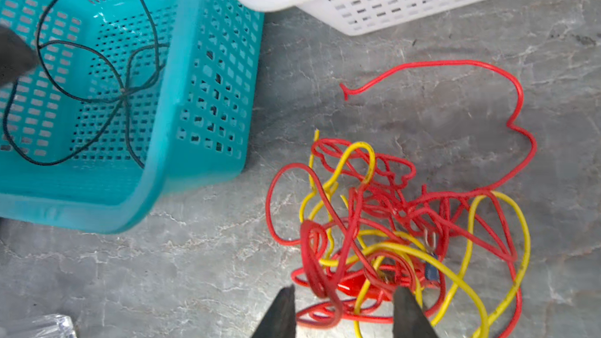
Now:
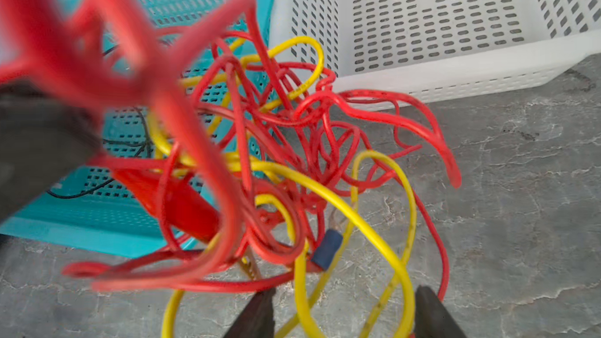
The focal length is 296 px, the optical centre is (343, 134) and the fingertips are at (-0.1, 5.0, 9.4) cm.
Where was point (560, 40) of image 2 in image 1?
out of view
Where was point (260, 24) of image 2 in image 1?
out of view
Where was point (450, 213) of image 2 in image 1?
[479, 149]
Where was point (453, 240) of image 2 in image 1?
[484, 182]
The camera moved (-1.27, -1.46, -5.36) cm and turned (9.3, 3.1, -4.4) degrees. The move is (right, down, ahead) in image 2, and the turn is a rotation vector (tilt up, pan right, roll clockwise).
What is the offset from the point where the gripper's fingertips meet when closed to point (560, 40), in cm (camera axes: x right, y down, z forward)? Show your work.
In image 1: out of view, so can't triangulate
Estimated depth ≈ 17.2 cm
Right of the camera ≈ 12.6 cm
Down from the camera ≈ -5.1 cm
Offset = (right, down, depth) - fingertips = (12.6, -5.1, 17.2) - (-0.1, 5.0, 9.4) = (12.7, -10.1, 7.8) cm
Is that point where the fingertips would close? no
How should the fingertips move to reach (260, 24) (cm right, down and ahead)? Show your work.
In image 1: out of view, so can't triangulate
Estimated depth ≈ 23.8 cm
Right of the camera ≈ -6.6 cm
Down from the camera ≈ -8.3 cm
Offset = (right, down, depth) - fingertips = (-6.6, -8.3, 23.8) - (-0.1, 5.0, 9.4) = (-6.5, -13.3, 14.4) cm
Is that point where the fingertips would close? no
